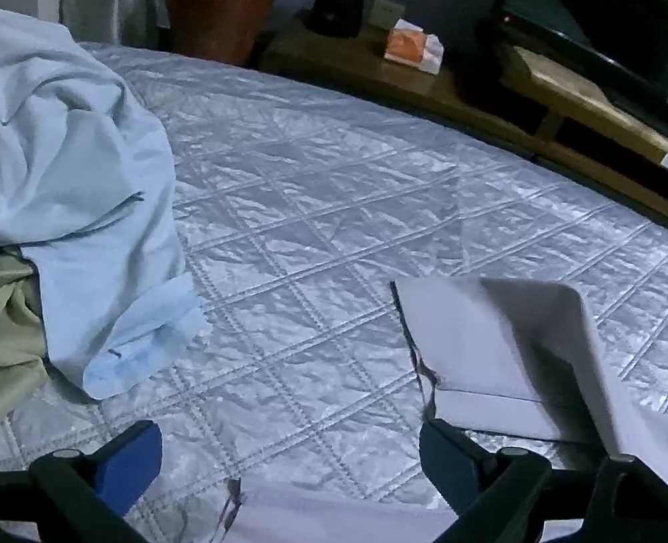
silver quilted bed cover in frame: yes
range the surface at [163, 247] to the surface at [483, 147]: 41.1cm
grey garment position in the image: [493, 338]
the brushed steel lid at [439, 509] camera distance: can't see any brushed steel lid
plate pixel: not visible
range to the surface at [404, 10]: 122.2cm
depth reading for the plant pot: 89.0cm
